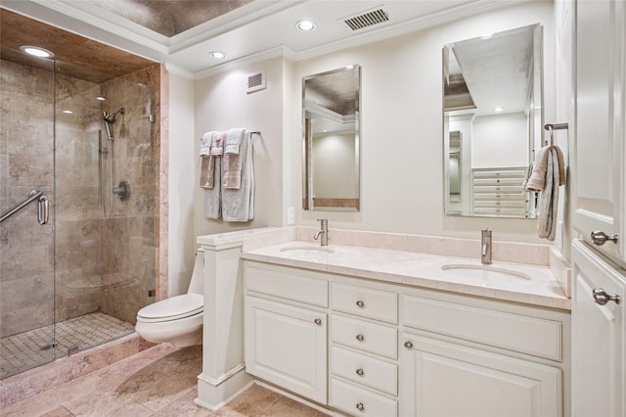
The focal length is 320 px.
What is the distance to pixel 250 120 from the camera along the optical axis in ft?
8.26

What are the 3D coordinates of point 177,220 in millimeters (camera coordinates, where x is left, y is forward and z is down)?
(1172, 2744, 106)

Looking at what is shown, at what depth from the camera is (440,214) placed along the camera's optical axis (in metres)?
1.89

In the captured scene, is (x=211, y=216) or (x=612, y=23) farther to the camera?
(x=211, y=216)

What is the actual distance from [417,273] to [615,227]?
850 millimetres

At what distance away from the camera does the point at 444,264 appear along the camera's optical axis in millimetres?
1635

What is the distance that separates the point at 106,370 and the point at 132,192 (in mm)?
1404

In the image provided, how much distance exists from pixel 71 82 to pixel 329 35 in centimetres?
220

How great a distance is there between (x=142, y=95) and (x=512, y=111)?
276 cm

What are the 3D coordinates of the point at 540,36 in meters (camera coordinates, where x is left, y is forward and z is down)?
(-1.16, 1.62, -0.88)

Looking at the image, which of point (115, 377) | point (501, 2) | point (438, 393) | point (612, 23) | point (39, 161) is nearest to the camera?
point (612, 23)

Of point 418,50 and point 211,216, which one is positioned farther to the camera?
point 211,216

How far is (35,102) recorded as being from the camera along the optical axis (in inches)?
102

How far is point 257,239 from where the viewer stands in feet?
6.79

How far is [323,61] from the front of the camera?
233 centimetres

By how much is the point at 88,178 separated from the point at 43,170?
12.1 inches

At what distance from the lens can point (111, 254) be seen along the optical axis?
9.45ft

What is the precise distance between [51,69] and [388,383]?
10.7 feet

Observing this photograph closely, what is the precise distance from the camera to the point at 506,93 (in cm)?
172

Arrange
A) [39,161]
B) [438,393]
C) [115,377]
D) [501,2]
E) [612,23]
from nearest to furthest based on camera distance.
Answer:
1. [612,23]
2. [438,393]
3. [501,2]
4. [115,377]
5. [39,161]

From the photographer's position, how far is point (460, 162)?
6.01 ft

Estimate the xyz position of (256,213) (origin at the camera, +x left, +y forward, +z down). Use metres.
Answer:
(0.44, 2.48, 0.04)
